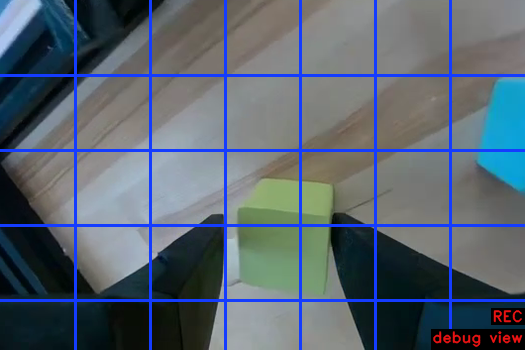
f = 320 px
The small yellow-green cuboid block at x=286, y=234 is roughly 31 millimetres across.
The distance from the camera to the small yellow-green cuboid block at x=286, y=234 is 104 millimetres.
